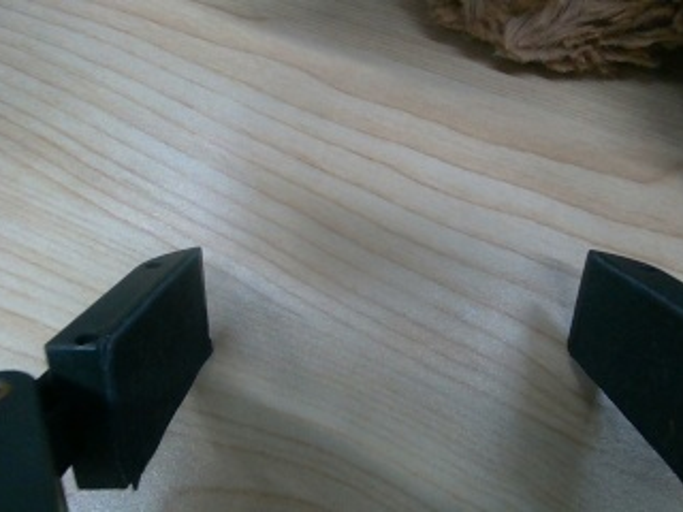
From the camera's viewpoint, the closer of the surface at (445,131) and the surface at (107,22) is the surface at (445,131).
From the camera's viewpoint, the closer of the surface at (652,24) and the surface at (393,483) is the surface at (393,483).
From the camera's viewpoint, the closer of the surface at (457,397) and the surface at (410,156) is the surface at (457,397).
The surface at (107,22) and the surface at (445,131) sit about 0.118 meters from each other.
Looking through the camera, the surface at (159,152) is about 0.128 meters away.
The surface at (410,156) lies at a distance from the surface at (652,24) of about 0.072 meters.
